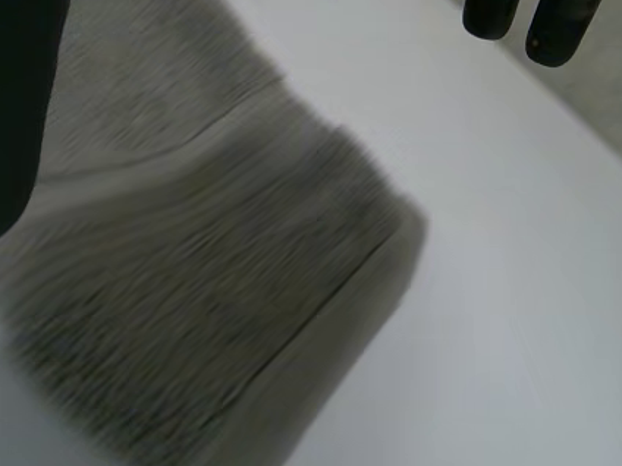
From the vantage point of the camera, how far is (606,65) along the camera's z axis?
23.47 inches

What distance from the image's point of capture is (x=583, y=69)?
0.61 m

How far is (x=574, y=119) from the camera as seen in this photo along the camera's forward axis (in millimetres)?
620

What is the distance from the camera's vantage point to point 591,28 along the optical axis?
0.59 m

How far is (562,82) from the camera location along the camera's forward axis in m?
0.62
